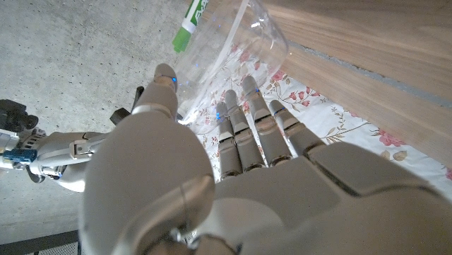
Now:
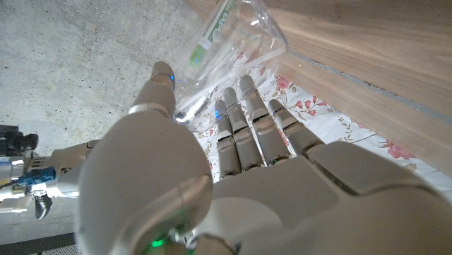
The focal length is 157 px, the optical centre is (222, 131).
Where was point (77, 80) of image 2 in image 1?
[67, 76]
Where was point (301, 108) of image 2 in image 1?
[295, 100]
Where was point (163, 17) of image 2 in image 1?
[154, 9]
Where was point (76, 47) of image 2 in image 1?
[64, 41]
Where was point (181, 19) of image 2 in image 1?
[173, 11]
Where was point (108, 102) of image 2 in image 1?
[100, 98]
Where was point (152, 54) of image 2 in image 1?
[145, 48]
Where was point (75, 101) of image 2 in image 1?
[66, 98]
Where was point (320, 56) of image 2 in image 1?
[310, 40]
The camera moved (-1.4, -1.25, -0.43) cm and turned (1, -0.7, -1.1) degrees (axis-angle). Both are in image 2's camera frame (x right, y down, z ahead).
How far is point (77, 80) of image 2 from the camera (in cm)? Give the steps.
In image 1: (67, 76)
Lens distortion: small, but non-square pixels can throw off triangulation
Depth ≈ 64.5 cm
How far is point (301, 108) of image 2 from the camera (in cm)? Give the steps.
In image 1: (295, 100)
Lens distortion: small
With the camera's turn undone = (295, 100) rotated by (-1, 0.7, 1.1) degrees = (298, 104)
Shift in y = 104 - 108 = -4 px, too small to triangulate
Depth ≈ 54.5 cm
